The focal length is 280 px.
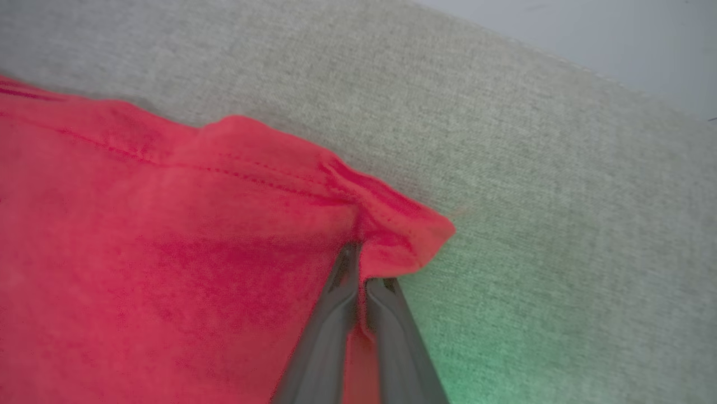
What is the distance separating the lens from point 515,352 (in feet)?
0.344

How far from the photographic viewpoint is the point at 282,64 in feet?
0.397

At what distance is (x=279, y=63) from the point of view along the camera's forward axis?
12.1 centimetres

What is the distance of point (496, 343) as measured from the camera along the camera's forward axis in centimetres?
10.6

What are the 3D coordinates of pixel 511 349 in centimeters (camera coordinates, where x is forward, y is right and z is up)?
(10.5, 6.0, -5.7)

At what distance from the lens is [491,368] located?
0.103m

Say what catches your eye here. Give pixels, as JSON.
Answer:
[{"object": "garment", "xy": [139, 253]}]

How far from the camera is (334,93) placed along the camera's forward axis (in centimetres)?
12.1

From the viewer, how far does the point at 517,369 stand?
0.103m

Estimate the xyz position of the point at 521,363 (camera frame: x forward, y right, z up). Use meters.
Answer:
(0.104, 0.063, -0.062)

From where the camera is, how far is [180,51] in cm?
11.7
